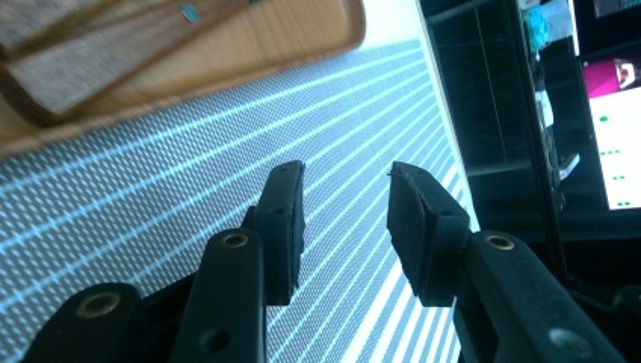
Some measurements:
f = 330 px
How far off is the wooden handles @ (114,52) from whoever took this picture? Approximately 3.7 inches
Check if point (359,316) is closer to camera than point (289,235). No
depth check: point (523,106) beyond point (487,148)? No
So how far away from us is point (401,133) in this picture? Approximately 11.3 inches
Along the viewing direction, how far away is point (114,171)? Approximately 4.0 inches
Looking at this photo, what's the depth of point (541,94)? Approximately 43.2 inches
